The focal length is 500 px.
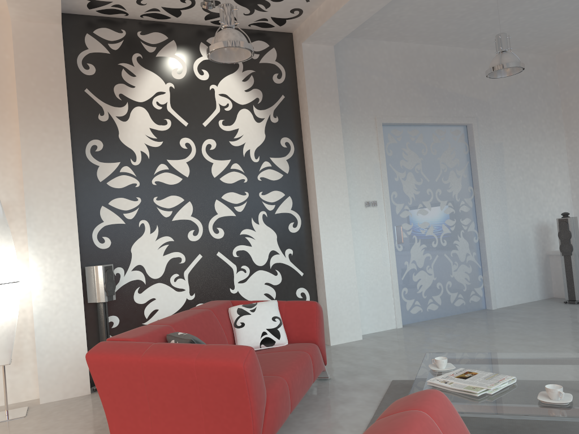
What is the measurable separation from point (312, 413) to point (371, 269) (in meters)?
2.69

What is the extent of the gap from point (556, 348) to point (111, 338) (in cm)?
377

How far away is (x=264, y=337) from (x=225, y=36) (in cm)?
233

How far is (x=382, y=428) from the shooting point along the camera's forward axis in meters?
1.34

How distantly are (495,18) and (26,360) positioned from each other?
238 inches

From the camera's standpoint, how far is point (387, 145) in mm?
6209

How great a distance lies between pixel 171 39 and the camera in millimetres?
5112

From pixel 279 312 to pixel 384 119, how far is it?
3132mm

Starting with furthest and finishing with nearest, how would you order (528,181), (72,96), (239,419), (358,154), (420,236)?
1. (528,181)
2. (420,236)
3. (358,154)
4. (72,96)
5. (239,419)

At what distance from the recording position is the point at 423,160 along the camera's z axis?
6423mm

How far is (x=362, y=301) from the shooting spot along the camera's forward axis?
580 centimetres

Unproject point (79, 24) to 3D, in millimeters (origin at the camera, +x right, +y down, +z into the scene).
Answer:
(-1995, -1828, 4762)

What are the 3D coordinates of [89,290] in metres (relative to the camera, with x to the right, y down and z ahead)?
(-1.79, 0.66, 4.49)

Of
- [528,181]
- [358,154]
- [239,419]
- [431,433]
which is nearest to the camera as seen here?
[431,433]

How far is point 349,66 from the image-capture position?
5955 mm

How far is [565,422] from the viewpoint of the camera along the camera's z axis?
2.88 meters

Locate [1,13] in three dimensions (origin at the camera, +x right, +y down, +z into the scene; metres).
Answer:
(-2.58, -1.83, 4.50)

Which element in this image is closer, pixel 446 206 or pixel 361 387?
pixel 361 387

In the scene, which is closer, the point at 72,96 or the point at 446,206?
the point at 72,96

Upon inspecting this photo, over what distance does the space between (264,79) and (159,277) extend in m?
2.39

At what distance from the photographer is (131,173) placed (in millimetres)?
4860

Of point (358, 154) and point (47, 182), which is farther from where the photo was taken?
point (358, 154)

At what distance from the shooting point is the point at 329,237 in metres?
5.46
